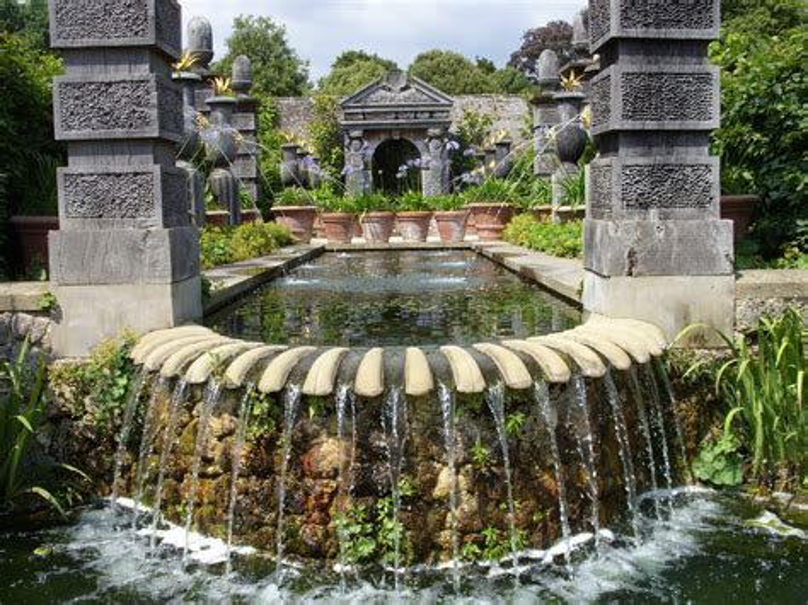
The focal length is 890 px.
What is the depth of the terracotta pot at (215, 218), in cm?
1185.2
